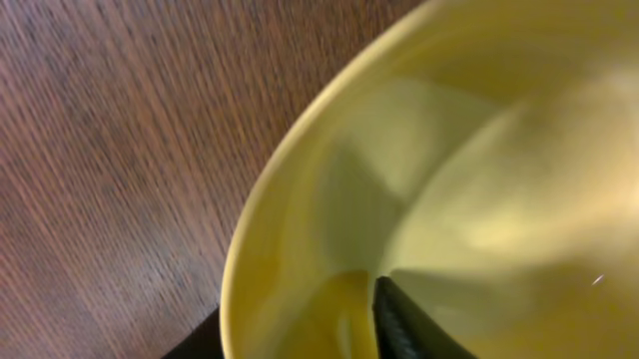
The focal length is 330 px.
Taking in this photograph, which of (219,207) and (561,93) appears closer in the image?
(561,93)

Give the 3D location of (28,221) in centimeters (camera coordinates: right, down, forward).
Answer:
(-9.1, 1.3, 10.0)

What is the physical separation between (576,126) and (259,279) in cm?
8.5

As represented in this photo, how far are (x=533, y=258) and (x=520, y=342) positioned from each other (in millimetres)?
30

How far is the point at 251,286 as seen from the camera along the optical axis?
2.76 inches

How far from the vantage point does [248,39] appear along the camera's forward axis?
78 millimetres

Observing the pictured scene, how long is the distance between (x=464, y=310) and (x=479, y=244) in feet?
0.079

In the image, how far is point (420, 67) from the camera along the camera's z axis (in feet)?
0.236

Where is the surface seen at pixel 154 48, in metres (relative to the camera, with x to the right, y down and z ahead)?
(-0.041, -0.033, 0.079)

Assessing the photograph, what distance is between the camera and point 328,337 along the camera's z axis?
0.087 metres

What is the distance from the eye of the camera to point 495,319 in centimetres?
10.3

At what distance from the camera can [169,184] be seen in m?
0.094

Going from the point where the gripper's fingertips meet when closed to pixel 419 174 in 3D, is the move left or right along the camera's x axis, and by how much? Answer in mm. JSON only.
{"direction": "right", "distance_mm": 27}

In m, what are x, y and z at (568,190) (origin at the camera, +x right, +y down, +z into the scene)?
(0.067, 0.003, 0.087)

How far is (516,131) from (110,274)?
0.131 meters

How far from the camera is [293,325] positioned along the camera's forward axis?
81mm

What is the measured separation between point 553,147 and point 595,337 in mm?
62

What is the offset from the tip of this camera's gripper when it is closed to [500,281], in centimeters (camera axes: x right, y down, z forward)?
(5.6, -0.3, 0.3)

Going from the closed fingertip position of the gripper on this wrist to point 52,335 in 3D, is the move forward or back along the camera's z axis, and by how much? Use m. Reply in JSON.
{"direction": "forward", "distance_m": 0.025}

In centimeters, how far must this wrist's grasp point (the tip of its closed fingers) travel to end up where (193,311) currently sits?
5.0

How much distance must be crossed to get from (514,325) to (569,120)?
0.066m

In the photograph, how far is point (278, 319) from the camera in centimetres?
7.8

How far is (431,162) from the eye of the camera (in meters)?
0.085

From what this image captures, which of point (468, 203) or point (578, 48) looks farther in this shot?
point (468, 203)
